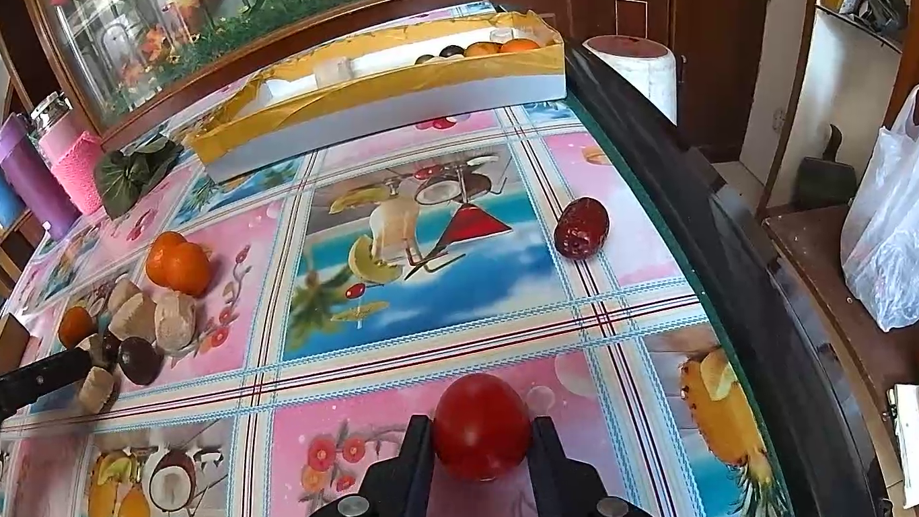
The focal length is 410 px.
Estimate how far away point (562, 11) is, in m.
0.997
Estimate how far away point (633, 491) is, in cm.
11.2
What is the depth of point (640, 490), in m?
0.112
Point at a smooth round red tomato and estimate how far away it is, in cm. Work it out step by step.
Position in the image: (482, 425)
Edge pixels: (479, 374), (484, 481)
Size in the image = sqrt((484 - 479)^2 + (481 - 374)^2) = 107 px
Actual size ≈ 3.1 cm
Depth = focal length * actual size / size in the image = 410 * 3.1 / 107 = 11.9 cm
